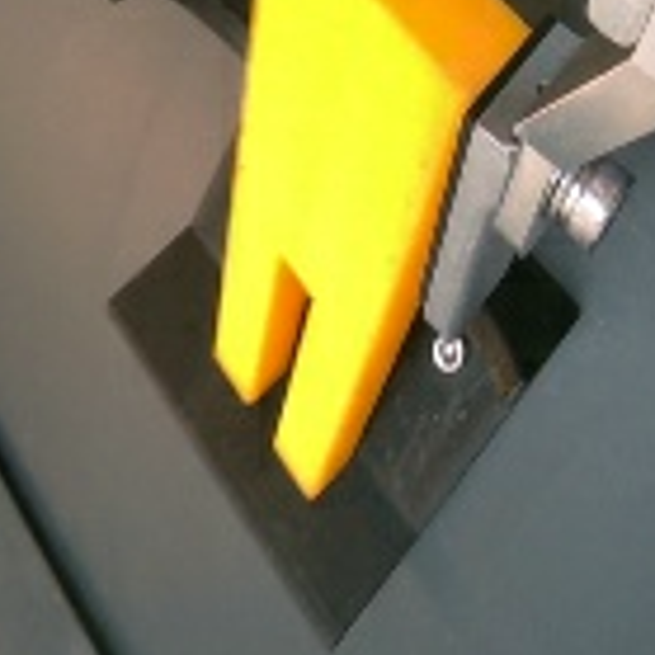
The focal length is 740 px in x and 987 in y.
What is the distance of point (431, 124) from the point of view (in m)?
0.13

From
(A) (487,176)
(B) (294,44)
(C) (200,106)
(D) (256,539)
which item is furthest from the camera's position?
(C) (200,106)

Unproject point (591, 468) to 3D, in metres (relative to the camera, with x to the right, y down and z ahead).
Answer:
(0.079, 0.031, 0.234)

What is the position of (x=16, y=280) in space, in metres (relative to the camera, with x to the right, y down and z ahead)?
(-0.150, -0.017, 0.341)

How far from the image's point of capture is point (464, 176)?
0.12 meters

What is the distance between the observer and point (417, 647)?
0.882 ft

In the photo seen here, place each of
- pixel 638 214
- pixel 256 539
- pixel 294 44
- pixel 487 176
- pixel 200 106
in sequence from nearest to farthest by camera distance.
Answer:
pixel 487 176
pixel 294 44
pixel 638 214
pixel 256 539
pixel 200 106

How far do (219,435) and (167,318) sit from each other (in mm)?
39

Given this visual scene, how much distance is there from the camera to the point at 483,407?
0.786 feet

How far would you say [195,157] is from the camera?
0.936ft

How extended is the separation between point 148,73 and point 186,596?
0.17m

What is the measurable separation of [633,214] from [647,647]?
3.80 inches

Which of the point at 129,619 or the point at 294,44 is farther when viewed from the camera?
the point at 129,619

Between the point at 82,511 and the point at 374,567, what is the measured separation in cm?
15.7

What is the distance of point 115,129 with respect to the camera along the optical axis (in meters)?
0.30

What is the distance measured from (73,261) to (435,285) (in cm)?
23.1

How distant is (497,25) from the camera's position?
13.1 centimetres

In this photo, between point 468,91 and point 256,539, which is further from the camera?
point 256,539

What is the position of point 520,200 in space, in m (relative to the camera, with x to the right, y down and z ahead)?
(0.028, -0.014, 0.111)

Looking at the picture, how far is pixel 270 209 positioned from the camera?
19.0 centimetres

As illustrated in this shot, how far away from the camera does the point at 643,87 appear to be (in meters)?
0.09

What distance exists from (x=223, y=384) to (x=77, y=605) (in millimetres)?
144
